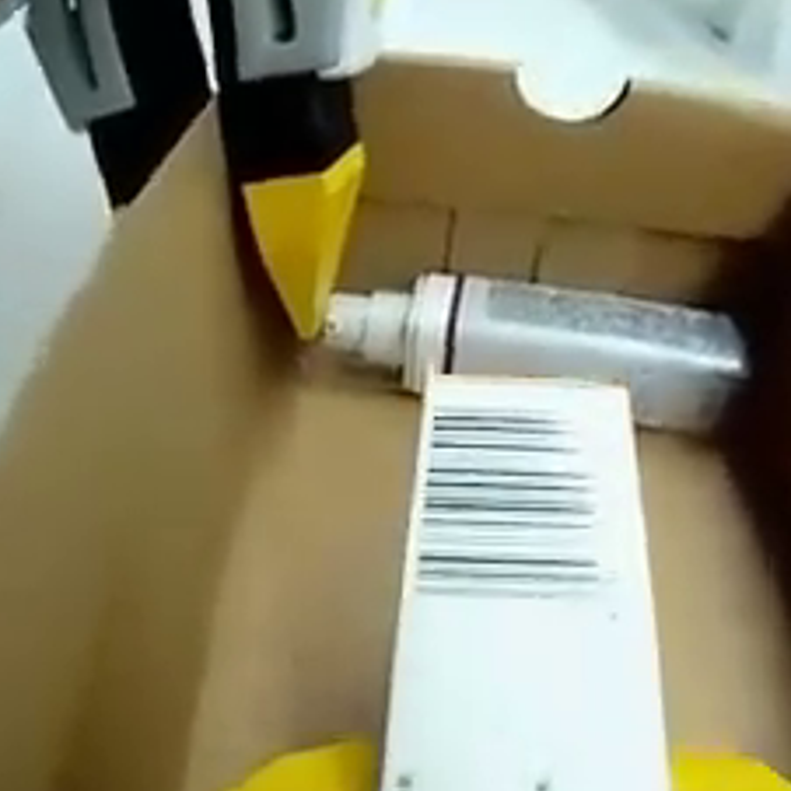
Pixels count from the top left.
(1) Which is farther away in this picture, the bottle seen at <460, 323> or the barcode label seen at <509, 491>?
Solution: The bottle
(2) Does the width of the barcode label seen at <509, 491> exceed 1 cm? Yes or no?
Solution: Yes
